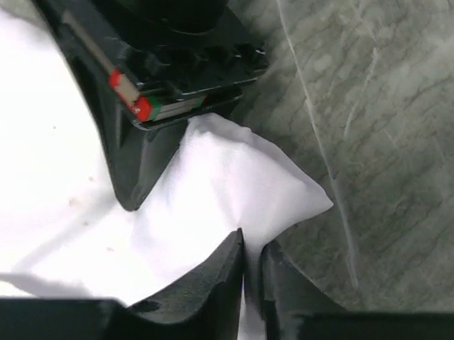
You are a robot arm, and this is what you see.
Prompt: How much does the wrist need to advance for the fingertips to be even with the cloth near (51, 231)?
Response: Approx. 1.3 in.

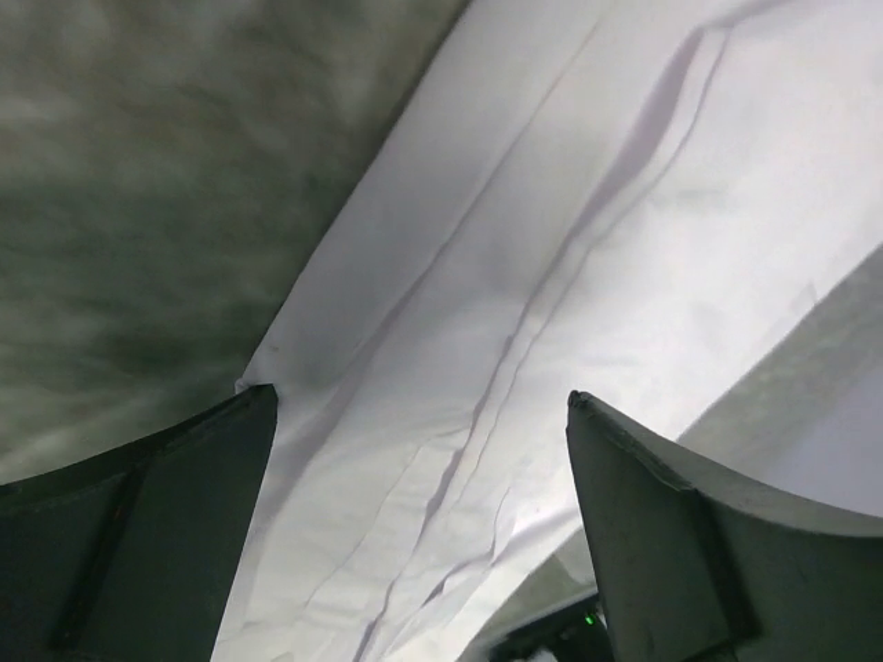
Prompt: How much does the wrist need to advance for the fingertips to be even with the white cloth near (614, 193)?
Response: Approx. 2.1 in.

